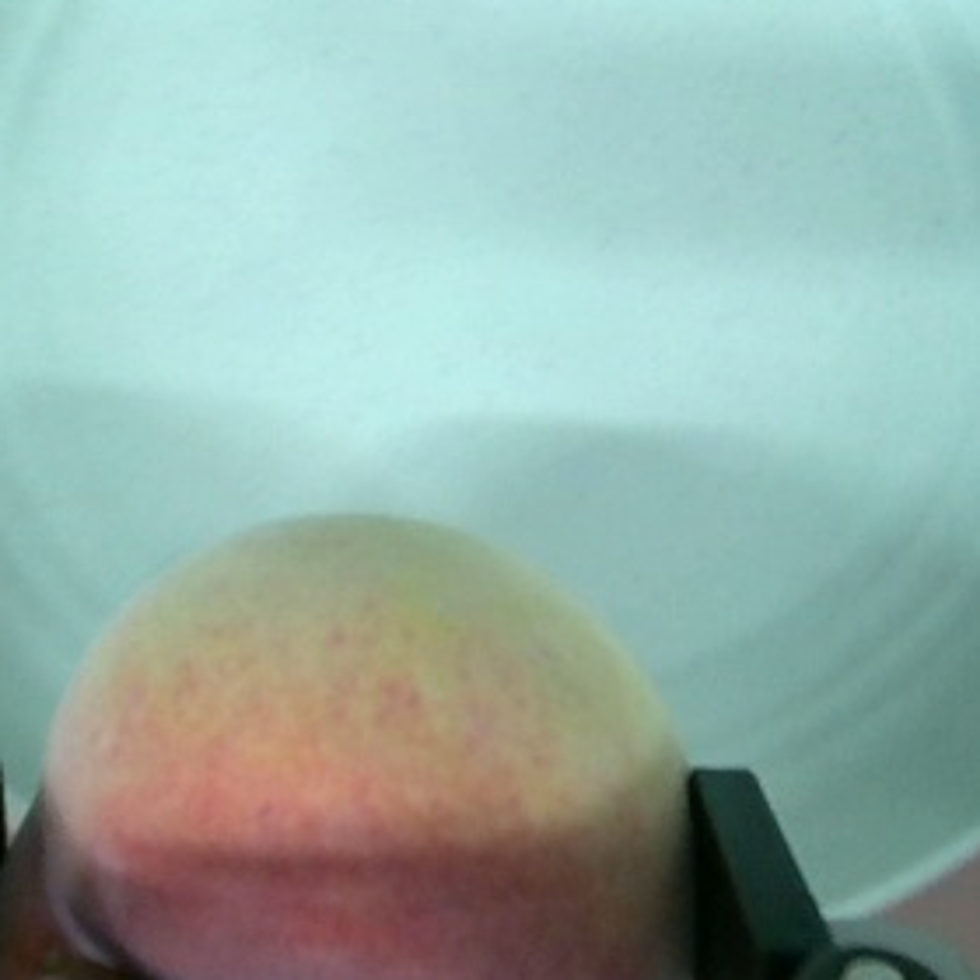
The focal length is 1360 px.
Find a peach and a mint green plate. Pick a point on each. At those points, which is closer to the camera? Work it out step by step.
Peach: at (362, 785), depth ≈ 12.3 cm
Mint green plate: at (533, 12), depth ≈ 20.0 cm
Comparison: 12.3 < 20.0
Closer: peach
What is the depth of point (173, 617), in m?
0.139
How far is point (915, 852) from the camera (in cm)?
21.6
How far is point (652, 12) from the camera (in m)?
0.199
